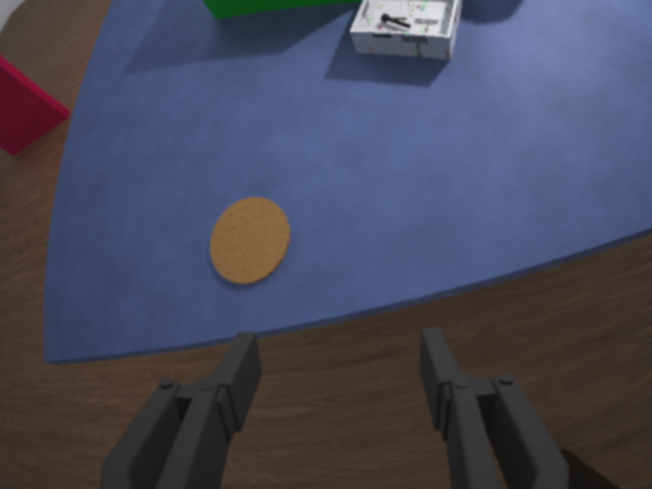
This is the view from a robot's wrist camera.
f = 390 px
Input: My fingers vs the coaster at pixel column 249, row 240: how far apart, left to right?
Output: left 10cm
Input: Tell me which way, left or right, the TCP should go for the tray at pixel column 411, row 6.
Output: right
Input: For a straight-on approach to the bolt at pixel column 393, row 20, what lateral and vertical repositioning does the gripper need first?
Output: right 5cm and up 23cm
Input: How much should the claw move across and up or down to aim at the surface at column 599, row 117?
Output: right 26cm and up 12cm
